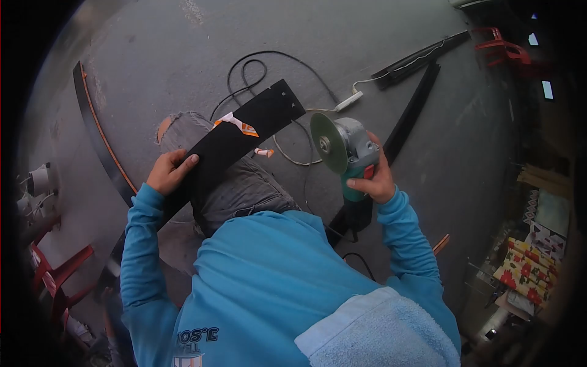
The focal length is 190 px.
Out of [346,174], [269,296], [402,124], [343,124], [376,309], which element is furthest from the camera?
[402,124]

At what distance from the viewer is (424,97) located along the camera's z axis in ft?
2.80

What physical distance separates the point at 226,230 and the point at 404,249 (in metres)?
0.35

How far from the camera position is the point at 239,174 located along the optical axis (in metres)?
0.40

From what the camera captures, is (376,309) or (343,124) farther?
(343,124)

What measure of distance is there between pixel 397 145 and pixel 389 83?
0.33m

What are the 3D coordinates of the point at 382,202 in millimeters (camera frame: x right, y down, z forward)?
(141, 26, 311)

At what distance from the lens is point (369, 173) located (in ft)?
0.99

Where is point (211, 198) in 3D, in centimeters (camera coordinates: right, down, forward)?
(-20.3, 2.4, 37.6)

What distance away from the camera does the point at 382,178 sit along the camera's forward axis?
312 millimetres

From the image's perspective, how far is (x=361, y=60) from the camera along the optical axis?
711 millimetres

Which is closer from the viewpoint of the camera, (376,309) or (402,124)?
(376,309)

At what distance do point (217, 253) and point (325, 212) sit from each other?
2.022ft

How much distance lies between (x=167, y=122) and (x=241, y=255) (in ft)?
1.17

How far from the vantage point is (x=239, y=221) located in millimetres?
340

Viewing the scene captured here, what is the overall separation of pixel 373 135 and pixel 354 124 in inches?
2.80

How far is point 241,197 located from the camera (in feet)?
1.26

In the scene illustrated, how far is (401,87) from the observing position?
80.0 cm

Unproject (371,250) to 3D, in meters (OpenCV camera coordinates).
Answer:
(0.304, 0.278, 0.759)

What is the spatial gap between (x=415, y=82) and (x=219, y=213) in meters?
1.16

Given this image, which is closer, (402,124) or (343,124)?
(343,124)

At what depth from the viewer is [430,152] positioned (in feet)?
3.04

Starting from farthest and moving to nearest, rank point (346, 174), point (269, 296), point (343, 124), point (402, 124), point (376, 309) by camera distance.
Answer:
1. point (402, 124)
2. point (346, 174)
3. point (343, 124)
4. point (269, 296)
5. point (376, 309)
